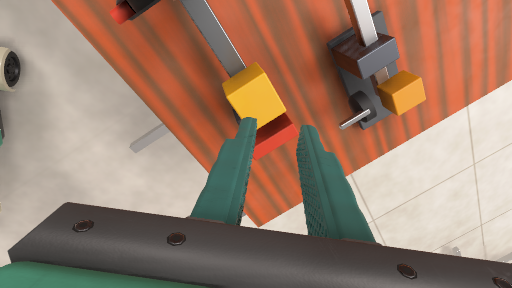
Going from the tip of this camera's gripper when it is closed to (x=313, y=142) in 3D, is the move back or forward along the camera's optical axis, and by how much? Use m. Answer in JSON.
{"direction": "back", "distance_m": 0.037}

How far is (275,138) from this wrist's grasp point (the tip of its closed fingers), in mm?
109

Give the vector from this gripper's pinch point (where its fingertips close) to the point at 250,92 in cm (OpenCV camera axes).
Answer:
(-2.1, -4.5, 6.8)

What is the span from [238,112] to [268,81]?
0.141 feet

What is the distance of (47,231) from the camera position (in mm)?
68

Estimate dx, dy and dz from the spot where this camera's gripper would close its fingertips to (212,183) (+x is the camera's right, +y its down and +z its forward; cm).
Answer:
(-3.4, 2.2, -9.1)

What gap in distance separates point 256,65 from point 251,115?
0.175 ft

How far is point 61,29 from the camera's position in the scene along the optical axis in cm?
93.3

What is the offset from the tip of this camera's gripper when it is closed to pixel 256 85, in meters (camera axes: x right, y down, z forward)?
(-0.015, -0.051, 0.065)

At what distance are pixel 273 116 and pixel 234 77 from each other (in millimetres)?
60

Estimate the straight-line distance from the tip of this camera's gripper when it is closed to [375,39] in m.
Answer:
0.21

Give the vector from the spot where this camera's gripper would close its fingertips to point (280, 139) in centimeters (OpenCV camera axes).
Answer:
(1.2, 0.1, 11.1)

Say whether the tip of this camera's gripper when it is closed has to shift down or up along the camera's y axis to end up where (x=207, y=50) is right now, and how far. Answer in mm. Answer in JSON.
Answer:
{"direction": "up", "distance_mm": 115}

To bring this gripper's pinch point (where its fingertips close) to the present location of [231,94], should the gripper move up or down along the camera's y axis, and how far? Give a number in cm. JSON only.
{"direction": "up", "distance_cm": 4.2}

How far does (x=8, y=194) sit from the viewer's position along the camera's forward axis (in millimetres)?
1186

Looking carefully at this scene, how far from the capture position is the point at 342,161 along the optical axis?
1.653 ft

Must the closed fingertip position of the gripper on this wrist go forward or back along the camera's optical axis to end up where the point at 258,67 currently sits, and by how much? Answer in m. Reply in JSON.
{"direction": "forward", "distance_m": 0.078}

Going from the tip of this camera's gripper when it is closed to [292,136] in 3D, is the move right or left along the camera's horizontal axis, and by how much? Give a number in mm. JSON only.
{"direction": "right", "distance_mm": 26}

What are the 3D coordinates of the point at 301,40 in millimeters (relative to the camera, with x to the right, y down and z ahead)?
(62, -140, 379)

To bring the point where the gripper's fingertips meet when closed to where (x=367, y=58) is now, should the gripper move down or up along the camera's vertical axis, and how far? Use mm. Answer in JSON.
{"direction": "up", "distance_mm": 92}
